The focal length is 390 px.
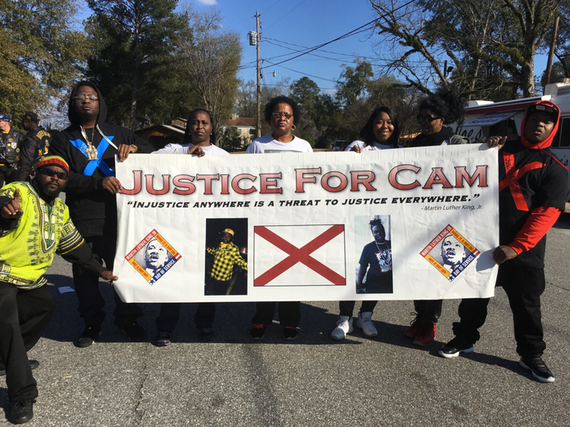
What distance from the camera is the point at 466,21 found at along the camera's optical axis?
22588 millimetres

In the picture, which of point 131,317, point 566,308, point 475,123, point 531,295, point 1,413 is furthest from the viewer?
point 475,123

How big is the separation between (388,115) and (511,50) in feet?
63.5

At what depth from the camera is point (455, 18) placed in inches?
943

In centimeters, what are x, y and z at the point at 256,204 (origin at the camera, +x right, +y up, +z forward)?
(-23, 7, 320)

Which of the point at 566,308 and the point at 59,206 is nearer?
the point at 59,206

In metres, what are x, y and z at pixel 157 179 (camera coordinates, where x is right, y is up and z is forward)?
(-1.05, 0.28, 3.23)

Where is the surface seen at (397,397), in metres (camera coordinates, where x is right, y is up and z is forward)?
(0.76, -1.24, 2.65)

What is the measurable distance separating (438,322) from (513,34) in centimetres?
2657

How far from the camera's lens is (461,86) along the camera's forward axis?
862 inches

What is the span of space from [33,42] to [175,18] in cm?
1574

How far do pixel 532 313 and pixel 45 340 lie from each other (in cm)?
399

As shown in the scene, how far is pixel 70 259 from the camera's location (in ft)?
9.84

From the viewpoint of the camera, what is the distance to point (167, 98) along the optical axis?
118 feet

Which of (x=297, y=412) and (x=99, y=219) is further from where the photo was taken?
(x=99, y=219)

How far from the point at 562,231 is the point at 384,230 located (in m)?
7.53

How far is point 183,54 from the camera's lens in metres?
34.0

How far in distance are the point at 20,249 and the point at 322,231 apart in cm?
210

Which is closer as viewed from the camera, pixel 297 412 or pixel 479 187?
pixel 297 412

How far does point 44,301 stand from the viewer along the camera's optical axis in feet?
8.97

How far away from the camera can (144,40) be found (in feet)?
110

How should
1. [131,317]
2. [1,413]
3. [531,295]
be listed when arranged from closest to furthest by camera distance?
[1,413] → [531,295] → [131,317]

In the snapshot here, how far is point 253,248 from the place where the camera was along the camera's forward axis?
319cm
